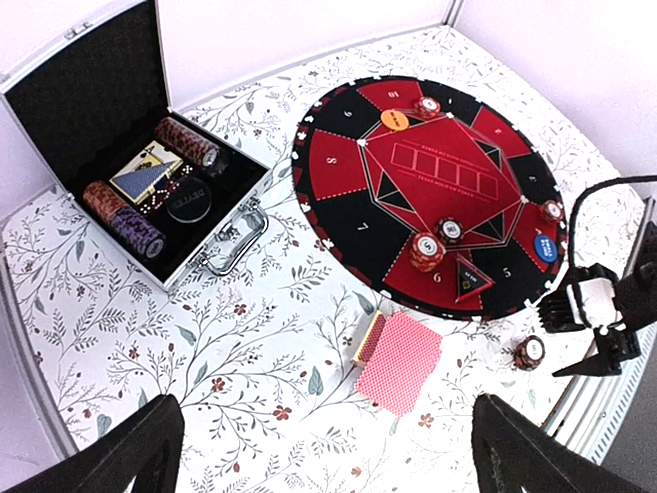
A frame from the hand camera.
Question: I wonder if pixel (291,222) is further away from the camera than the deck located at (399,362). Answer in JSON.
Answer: {"result": true}

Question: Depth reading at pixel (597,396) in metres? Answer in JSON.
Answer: {"result_m": 0.378}

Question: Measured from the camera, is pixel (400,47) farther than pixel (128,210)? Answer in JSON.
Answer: {"result": true}

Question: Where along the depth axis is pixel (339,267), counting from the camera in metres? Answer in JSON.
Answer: {"result_m": 0.428}

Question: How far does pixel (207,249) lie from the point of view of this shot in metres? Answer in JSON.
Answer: {"result_m": 0.408}

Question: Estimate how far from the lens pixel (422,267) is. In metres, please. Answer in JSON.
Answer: {"result_m": 0.431}

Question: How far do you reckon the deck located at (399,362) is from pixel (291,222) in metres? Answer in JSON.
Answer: {"result_m": 0.219}

